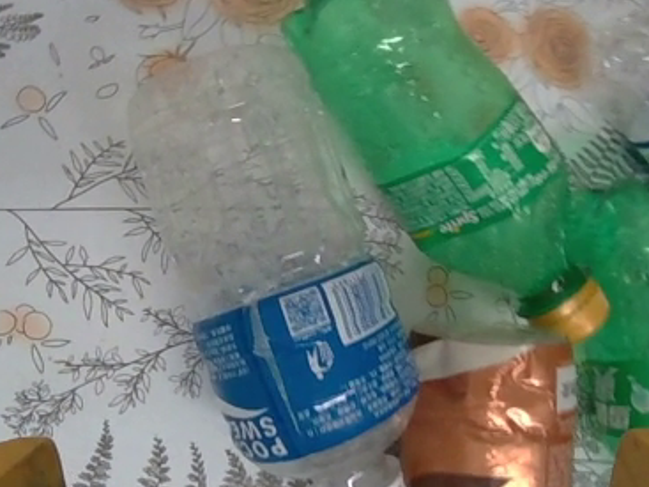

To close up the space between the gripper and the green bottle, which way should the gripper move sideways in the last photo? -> right
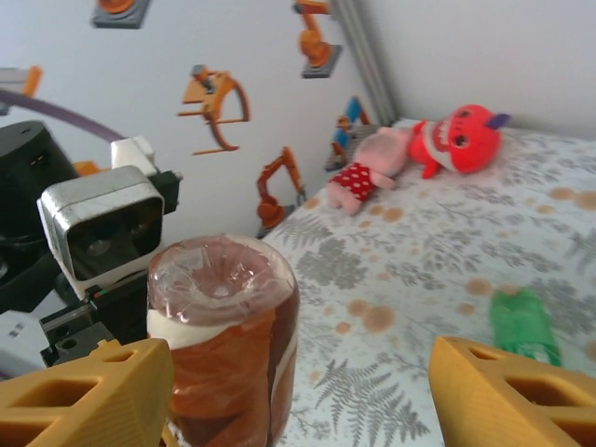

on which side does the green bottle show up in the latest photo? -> right
